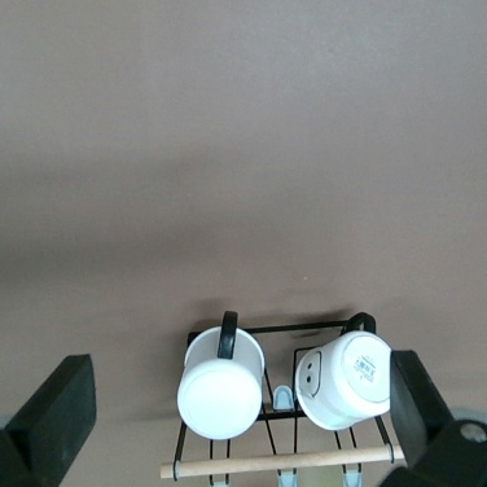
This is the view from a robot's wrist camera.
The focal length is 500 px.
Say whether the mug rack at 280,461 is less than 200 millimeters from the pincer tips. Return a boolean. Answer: false
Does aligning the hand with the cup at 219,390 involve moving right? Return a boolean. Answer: false
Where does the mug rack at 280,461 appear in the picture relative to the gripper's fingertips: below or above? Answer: The mug rack at 280,461 appears below the gripper's fingertips in the picture.
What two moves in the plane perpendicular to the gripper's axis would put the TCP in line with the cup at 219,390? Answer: It's 4.4 centimeters to the left and 19.5 centimeters down.
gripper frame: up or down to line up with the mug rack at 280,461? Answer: Shift down.
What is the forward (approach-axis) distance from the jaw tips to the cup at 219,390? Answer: Something like 32.4 centimeters.
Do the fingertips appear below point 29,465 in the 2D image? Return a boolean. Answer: False.
